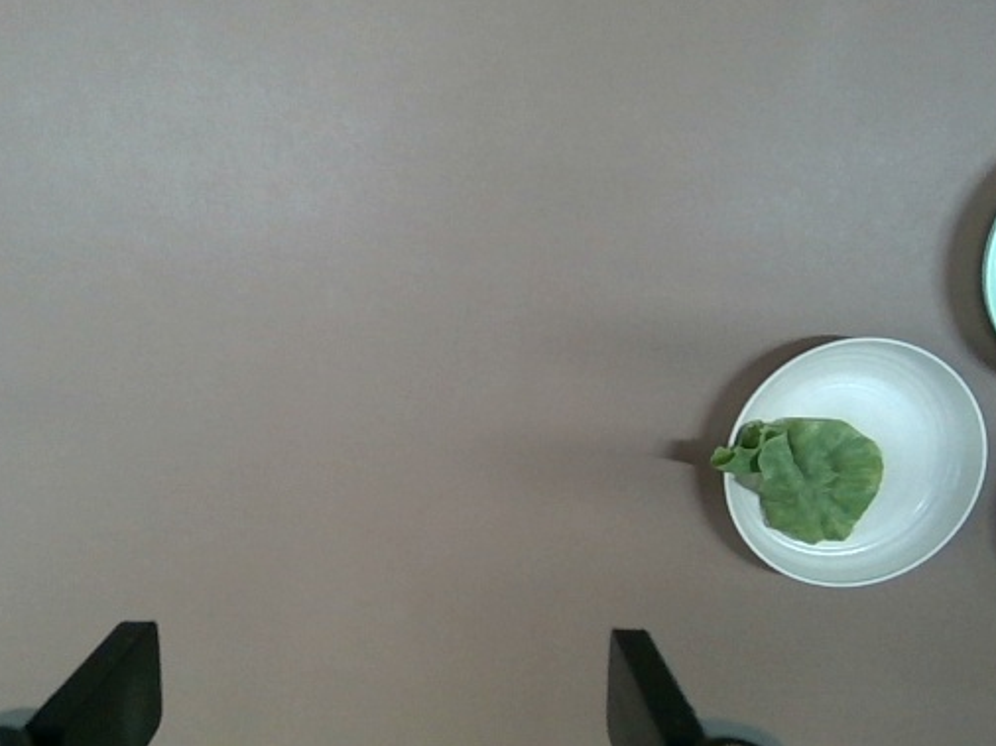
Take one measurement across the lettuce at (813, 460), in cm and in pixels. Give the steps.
True size ≈ 9.2 cm
Edges: (763, 511), (850, 425)
Size in the image = sqrt((850 - 763)^2 + (511 - 425)^2) = 122 px
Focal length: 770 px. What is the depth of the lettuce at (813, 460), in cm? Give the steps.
Distance from the camera = focal length * true size / size in the image = 770 * 9.2 / 122 = 58.1 cm
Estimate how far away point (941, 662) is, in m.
0.631
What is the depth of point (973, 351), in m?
0.580
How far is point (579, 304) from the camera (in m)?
0.579
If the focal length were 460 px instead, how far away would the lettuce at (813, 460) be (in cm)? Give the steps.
Distance from the camera = focal length * true size / size in the image = 460 * 9.2 / 122 = 34.7 cm
